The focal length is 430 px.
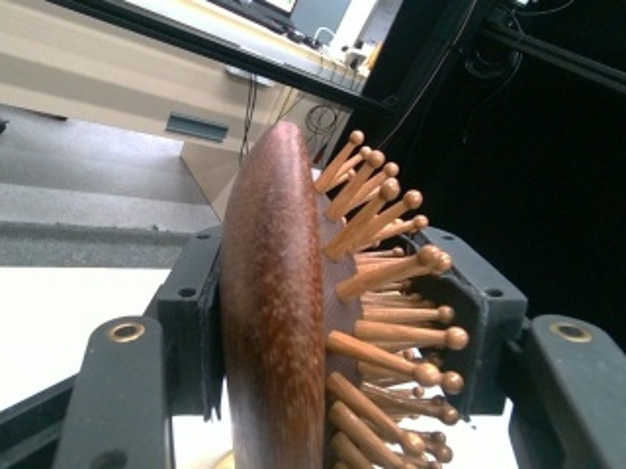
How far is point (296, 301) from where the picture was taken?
0.070 m

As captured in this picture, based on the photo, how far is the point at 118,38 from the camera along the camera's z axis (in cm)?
107.7

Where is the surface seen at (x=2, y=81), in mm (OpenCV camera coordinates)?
(-793, -394, 1017)

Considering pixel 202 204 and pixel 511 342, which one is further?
pixel 202 204

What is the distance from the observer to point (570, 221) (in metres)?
1.141

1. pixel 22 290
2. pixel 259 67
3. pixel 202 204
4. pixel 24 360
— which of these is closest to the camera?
pixel 24 360

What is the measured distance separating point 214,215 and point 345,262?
164.6 cm

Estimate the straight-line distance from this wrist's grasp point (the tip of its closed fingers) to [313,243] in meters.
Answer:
0.039

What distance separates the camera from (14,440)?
2.42 inches

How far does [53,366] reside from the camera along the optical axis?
0.822ft

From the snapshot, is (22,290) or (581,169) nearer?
(22,290)

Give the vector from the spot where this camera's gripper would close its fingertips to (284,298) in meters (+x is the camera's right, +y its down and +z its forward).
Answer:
(-0.005, 0.003, -0.044)

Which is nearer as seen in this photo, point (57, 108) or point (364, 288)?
point (364, 288)

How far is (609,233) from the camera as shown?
1071 millimetres

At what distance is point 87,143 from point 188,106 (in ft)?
2.159

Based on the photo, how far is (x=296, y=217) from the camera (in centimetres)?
7.6

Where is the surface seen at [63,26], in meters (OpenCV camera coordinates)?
(-0.620, -0.519, 1.001)

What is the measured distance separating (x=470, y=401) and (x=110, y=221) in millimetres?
1450

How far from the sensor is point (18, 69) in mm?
1016

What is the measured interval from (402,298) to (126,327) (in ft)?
0.214

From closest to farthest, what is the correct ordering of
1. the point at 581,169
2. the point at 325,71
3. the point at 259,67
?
the point at 259,67 → the point at 581,169 → the point at 325,71

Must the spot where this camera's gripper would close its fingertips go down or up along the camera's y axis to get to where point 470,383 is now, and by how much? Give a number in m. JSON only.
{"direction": "down", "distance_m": 0.022}

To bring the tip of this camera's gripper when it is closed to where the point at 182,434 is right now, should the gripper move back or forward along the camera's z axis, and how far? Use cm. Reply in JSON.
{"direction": "forward", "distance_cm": 14.4}

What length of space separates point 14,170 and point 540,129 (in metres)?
1.614

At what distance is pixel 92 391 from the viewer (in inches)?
2.28

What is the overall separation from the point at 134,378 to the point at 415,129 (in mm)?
1362

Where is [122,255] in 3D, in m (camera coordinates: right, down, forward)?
(-0.587, 0.063, 1.260)
